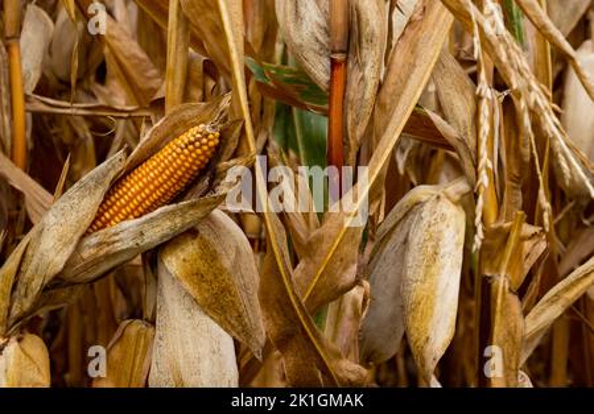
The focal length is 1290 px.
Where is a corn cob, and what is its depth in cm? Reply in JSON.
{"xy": [157, 178], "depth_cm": 121.0}
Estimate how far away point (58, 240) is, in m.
1.230
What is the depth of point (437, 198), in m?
1.296
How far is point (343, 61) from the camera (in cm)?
124.8
